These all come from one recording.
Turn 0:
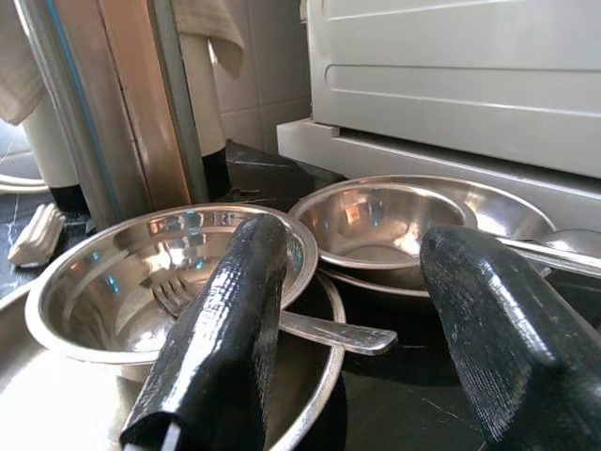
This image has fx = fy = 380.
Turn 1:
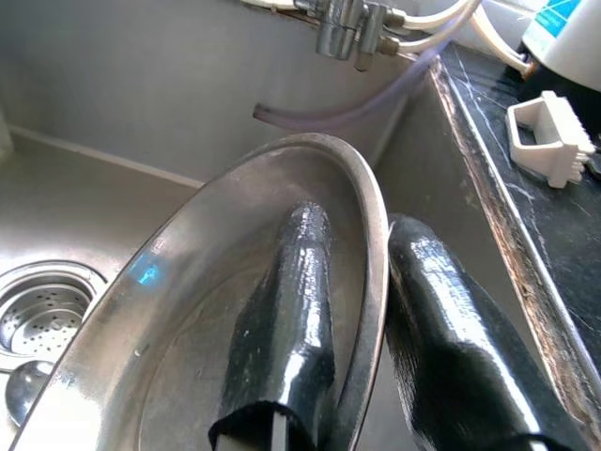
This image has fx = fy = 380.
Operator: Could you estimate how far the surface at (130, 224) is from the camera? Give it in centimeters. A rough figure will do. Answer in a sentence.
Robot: The image puts the surface at (130, 224) at a depth of 41 centimetres.
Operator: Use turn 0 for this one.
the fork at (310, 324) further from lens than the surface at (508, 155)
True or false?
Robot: False
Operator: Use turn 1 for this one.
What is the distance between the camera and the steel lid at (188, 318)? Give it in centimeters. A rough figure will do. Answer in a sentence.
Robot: The steel lid at (188, 318) lies at roughly 19 centimetres from the camera.
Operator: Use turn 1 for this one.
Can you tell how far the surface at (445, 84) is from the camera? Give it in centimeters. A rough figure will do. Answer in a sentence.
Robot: In camera coordinates, the surface at (445, 84) has a depth of 29 centimetres.
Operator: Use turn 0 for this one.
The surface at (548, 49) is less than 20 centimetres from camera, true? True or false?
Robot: False
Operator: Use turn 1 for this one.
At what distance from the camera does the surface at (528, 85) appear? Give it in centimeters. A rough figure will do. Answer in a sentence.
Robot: The range from the camera to the surface at (528, 85) is 29 centimetres.
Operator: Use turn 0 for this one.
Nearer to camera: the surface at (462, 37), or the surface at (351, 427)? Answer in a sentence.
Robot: Depth-wise, of the surface at (462, 37) and the surface at (351, 427), the nearer is the surface at (351, 427).
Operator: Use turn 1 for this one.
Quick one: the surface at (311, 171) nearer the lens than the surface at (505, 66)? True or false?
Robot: True
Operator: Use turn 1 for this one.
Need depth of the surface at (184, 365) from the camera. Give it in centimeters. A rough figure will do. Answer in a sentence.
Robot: The z-distance from the camera to the surface at (184, 365) is 17 centimetres.
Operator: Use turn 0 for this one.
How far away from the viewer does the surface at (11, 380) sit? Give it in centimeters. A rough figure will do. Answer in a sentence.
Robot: The estimated depth of the surface at (11, 380) from the camera is 19 centimetres.
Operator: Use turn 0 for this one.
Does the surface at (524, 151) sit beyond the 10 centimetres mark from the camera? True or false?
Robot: True
